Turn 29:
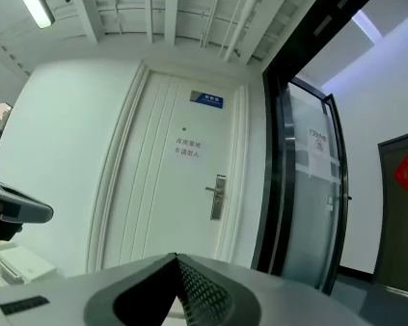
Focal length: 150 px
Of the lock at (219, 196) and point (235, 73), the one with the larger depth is point (235, 73).
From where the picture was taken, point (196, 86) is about 1.326 metres away.
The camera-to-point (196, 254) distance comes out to 0.933 metres.
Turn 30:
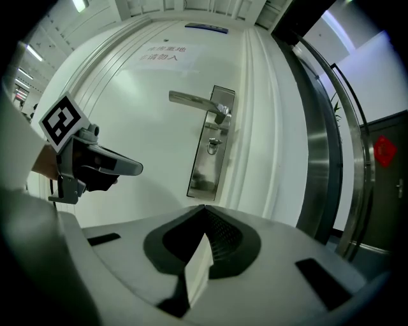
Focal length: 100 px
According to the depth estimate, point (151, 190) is 0.218 metres from the camera.
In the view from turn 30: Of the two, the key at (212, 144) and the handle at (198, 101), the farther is the key.
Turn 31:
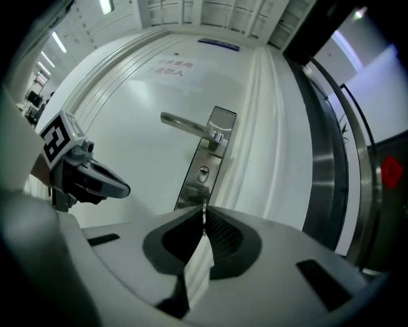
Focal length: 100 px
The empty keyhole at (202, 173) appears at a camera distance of 0.218 metres.
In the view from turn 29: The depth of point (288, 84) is 1.340 metres.
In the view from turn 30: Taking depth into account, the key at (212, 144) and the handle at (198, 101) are 0.106 metres apart.
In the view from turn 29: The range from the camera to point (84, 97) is 1.026 metres.
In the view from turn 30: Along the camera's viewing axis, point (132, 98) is 0.230 metres out.
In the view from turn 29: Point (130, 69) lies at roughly 1.207 metres from the camera.
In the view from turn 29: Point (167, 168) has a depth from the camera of 1.055 metres.
